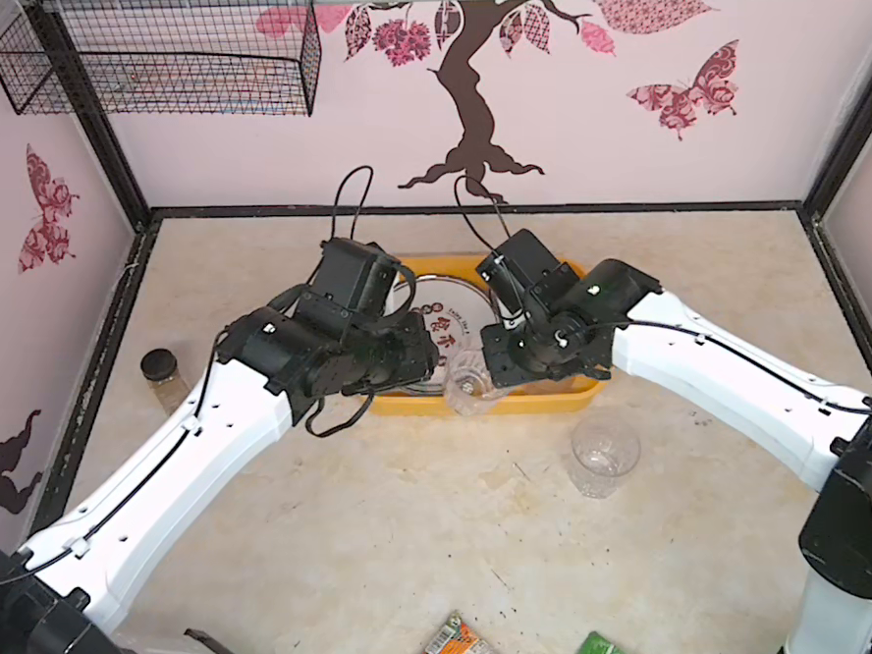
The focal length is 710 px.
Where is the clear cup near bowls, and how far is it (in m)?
(602, 454), 0.944 m
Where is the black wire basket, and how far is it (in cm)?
(240, 37), 96.3 cm
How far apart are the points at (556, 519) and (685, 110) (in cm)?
67.6
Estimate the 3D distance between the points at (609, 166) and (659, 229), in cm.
13.9
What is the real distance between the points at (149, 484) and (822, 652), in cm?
57.4
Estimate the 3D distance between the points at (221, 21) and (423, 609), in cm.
78.6
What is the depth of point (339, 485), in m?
0.934
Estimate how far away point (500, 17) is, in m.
1.012
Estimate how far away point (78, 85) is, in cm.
104.0
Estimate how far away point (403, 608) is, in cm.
83.6
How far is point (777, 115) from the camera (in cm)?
116.3
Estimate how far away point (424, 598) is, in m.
0.843
